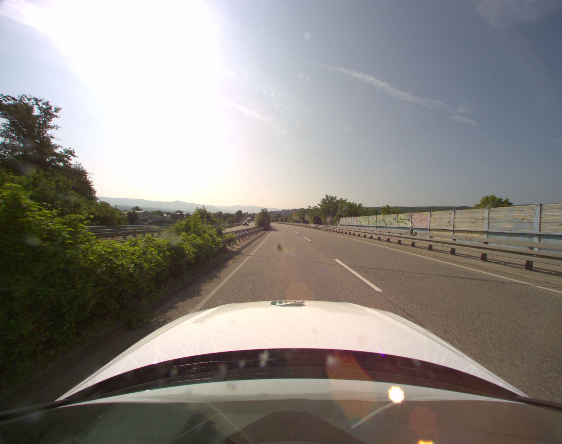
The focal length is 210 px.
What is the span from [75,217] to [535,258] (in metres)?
9.97

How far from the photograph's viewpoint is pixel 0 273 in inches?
85.1

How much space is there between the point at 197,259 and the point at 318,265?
13.5ft

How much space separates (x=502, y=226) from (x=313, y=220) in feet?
158

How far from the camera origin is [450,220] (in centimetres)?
1254

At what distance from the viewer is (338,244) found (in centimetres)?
1357

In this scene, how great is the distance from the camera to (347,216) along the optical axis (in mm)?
36449

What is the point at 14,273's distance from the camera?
7.23 ft

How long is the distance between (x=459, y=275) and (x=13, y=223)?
8.61 m

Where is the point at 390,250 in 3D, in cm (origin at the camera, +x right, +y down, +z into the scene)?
(522, 144, 1040)

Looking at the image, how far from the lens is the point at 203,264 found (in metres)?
6.72

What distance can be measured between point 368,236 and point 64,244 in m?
18.6

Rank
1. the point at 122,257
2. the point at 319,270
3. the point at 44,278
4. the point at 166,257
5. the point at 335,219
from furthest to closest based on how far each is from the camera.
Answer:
1. the point at 335,219
2. the point at 319,270
3. the point at 166,257
4. the point at 122,257
5. the point at 44,278

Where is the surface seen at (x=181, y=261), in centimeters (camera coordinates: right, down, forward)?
(-258, 99, 523)

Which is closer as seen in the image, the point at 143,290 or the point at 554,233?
the point at 143,290

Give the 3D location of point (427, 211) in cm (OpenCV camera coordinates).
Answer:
(985, -63, 1451)

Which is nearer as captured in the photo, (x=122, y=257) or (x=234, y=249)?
(x=122, y=257)

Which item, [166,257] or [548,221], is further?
[548,221]

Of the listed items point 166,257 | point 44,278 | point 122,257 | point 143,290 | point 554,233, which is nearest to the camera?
point 44,278

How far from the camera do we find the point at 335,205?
141 ft

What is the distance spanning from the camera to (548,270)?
235 inches

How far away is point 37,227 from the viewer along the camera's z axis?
2486 millimetres

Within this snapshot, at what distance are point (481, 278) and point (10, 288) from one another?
8.28m
